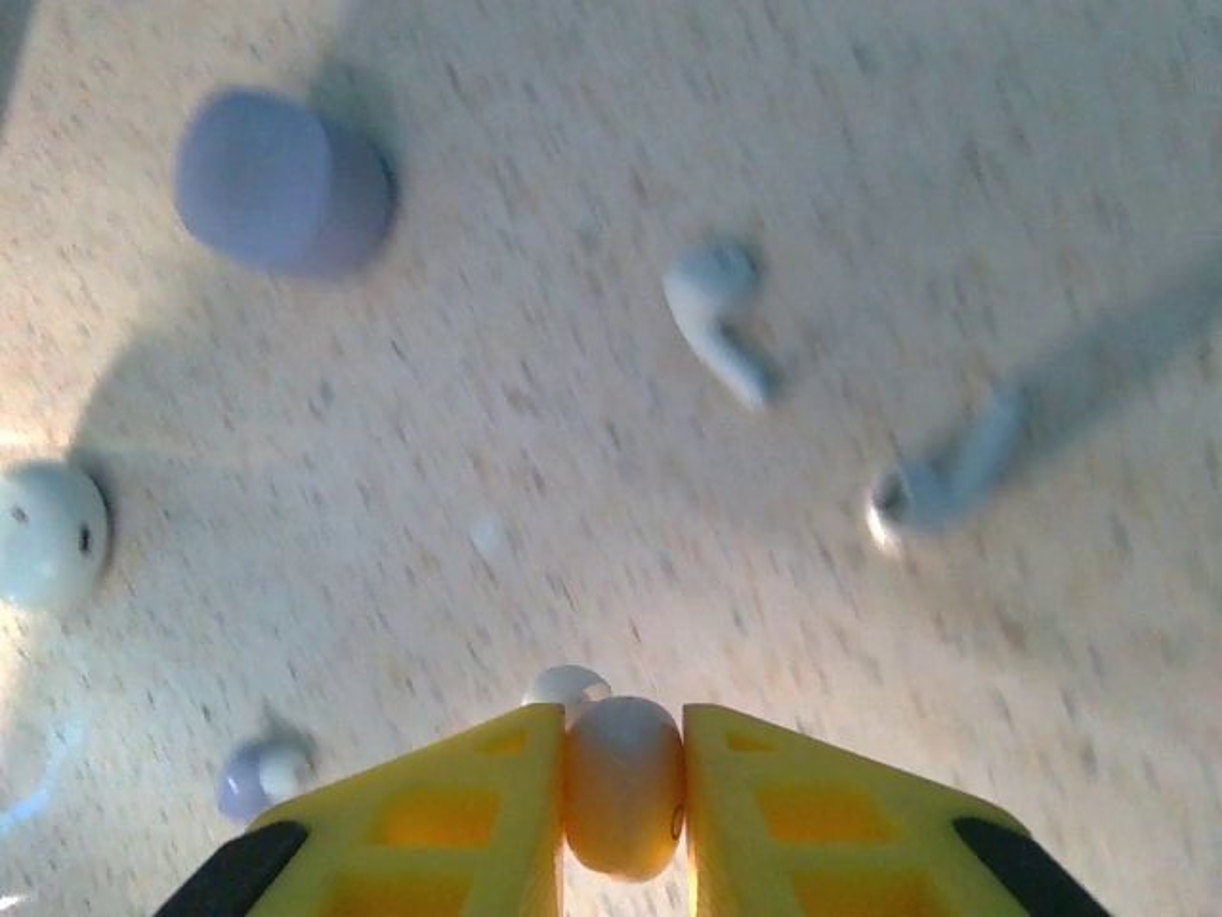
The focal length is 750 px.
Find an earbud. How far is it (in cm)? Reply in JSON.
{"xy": [711, 285], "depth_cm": 14.0}
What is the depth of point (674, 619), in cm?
15.2
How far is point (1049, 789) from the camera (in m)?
0.12
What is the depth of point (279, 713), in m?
0.21
